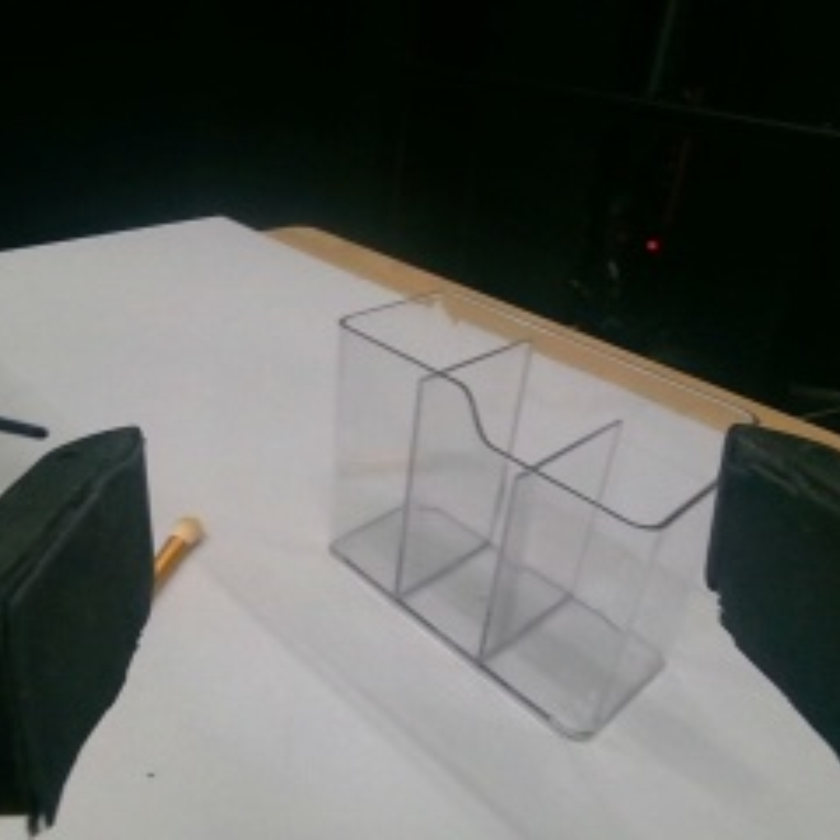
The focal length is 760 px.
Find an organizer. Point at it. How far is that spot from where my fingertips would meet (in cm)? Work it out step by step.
Where the fingertips would meet: pixel (423, 464), depth ≈ 11.2 cm
Organizer: pixel (572, 561), depth ≈ 21.8 cm
Forward = object depth - fingertip depth = 21.8 - 11.2 = 10.6 cm
Right of the fingertips ≈ 5.1 cm
Down from the fingertips ≈ 3.4 cm
Distance = √(forward² + right² + down²) = √(10.6² + 5.1² + 3.4²) = 12.2 cm
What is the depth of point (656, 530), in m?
0.197
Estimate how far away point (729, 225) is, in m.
1.818
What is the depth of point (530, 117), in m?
1.570
